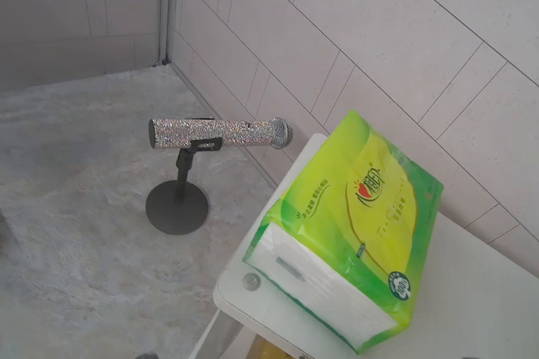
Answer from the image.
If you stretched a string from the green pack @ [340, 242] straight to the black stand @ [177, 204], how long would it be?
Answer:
506 millimetres
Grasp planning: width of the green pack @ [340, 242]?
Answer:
92 millimetres
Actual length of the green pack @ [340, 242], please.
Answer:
134 millimetres
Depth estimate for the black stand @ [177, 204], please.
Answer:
602 millimetres
